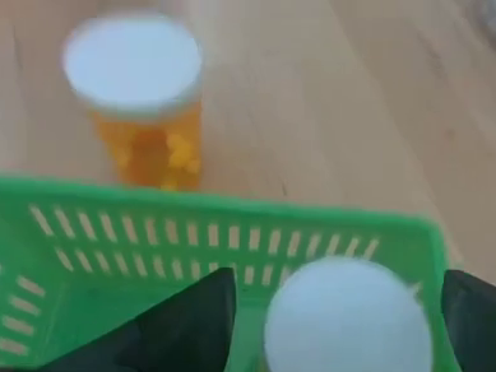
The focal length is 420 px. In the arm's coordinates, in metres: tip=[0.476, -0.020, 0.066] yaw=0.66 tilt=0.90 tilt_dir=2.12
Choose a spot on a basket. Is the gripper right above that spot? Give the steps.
Basket: pixel (22, 254)
Spot straight below the gripper: (338, 296)
Error right in the image ≈ -0.100 m
Error up in the image ≈ 0.023 m
Image right, in the arm's axes = (cos(yaw), sin(yaw)) = (cos(0.66), sin(0.66)) = (0.790, 0.613)
Image up, in the arm's axes = (-sin(yaw), cos(yaw)) = (-0.613, 0.790)
Move = error right × image right + error up × image up = -0.100 × (0.790, 0.613) + 0.023 × (-0.613, 0.790) = (-0.093, -0.043) m
Target = tip + move = (0.476, -0.020) + (-0.093, -0.043) = (0.383, -0.063) m
Distance to move = √((-0.093)² + (-0.043)²) = 0.102 m
Lined up (within 0.02 m)? 0.102 ≥ 0.02, so no
